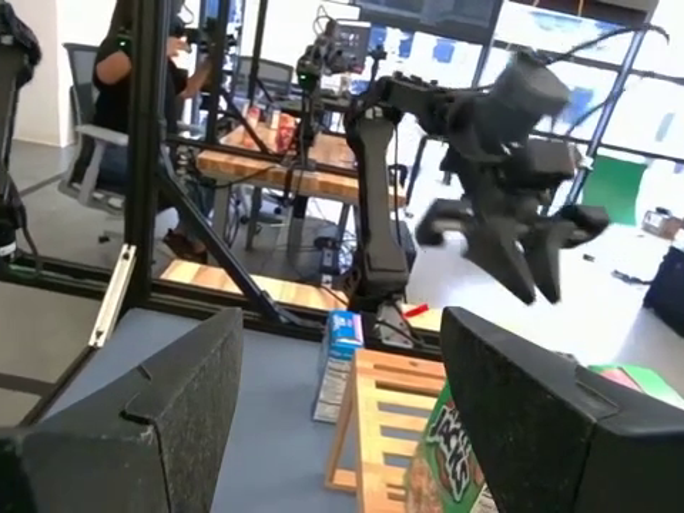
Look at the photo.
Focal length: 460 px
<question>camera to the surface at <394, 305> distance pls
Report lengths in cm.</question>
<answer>72.9 cm</answer>
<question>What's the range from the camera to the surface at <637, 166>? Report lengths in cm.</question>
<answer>478.7 cm</answer>
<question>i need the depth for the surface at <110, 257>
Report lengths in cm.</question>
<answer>244.7 cm</answer>
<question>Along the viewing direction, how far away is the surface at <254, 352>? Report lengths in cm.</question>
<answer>68.2 cm</answer>
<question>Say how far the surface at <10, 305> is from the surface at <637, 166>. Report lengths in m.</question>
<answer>5.363 m</answer>
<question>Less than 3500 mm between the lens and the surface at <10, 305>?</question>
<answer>Yes</answer>
